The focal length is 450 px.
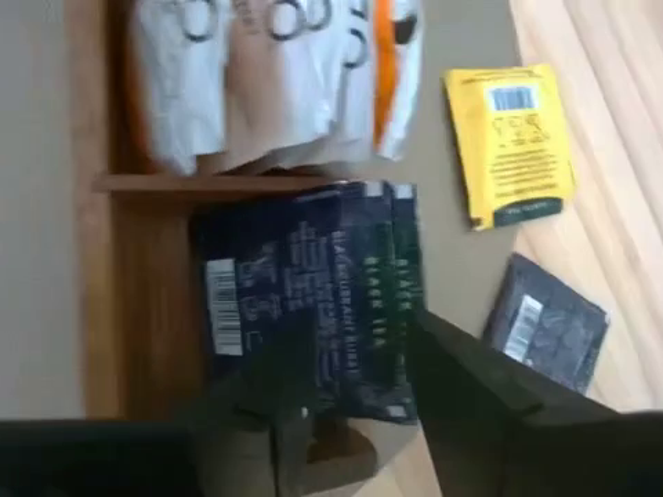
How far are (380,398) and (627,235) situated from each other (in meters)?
0.21

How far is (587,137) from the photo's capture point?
9.61 inches

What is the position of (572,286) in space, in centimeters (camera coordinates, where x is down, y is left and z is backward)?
(2.0, -12.7, -23.7)

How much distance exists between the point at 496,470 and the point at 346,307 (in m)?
0.06

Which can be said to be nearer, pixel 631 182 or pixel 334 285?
pixel 334 285

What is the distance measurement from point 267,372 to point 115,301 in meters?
0.06

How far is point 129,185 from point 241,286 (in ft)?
0.15

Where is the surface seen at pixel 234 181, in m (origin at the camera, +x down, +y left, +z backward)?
(-0.019, 0.028, -0.127)

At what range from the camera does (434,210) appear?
206mm

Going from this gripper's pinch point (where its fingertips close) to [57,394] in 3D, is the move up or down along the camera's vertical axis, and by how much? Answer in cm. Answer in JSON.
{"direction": "down", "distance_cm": 3.1}

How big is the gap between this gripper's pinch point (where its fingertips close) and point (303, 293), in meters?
0.03

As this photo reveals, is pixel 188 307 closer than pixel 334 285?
No

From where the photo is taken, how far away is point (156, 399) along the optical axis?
15.2 cm

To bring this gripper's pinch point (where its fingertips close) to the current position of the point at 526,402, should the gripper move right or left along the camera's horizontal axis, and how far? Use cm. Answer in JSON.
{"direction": "right", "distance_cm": 1.8}

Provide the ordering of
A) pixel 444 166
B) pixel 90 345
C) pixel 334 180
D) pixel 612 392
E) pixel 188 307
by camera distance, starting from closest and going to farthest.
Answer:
pixel 90 345
pixel 334 180
pixel 188 307
pixel 444 166
pixel 612 392

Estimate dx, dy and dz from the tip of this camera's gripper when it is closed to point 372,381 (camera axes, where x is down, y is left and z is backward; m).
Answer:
(0.016, -0.002, -0.010)

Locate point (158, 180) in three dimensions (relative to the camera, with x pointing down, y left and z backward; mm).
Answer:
(-18, 46, -119)

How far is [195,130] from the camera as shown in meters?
0.12

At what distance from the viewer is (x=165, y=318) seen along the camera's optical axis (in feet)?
0.52

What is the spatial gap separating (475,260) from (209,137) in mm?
144

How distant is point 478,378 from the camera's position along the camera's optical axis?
0.232ft

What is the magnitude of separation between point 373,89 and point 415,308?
0.177 feet

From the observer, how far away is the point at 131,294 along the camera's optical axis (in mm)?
143

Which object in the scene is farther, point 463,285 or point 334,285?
point 463,285

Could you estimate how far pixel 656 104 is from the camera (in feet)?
0.87

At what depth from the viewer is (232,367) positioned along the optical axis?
0.466ft

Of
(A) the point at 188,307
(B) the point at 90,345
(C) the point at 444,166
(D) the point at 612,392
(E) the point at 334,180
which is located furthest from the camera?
(D) the point at 612,392
